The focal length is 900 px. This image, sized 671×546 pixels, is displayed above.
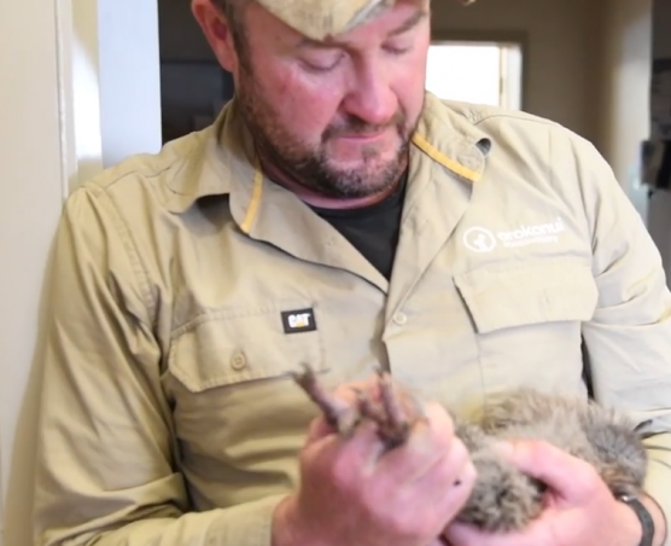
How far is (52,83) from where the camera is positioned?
1052 mm

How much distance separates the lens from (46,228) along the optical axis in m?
1.07

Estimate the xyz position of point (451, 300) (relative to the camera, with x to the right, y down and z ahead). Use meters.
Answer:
(0.14, 0.03, 1.07)

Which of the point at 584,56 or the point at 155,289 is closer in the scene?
the point at 155,289

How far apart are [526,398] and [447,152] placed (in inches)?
13.2

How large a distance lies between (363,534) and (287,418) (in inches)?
10.7

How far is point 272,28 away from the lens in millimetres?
1030

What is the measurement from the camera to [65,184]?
1072mm

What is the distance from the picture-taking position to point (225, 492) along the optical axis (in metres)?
1.05

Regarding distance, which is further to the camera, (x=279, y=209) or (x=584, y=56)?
(x=584, y=56)

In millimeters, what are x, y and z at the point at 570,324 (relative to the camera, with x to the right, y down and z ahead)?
(291, 64, 1110)

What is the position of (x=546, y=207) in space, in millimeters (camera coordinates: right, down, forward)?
(267, -83, 1137)

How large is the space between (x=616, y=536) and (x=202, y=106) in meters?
3.36

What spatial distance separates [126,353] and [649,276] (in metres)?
0.68

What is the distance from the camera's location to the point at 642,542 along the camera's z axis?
0.99 metres

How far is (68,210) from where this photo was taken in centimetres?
107

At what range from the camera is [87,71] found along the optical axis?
115cm

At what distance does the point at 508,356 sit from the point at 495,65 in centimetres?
431

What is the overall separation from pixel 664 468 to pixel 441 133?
51 centimetres

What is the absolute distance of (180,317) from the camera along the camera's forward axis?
104 cm
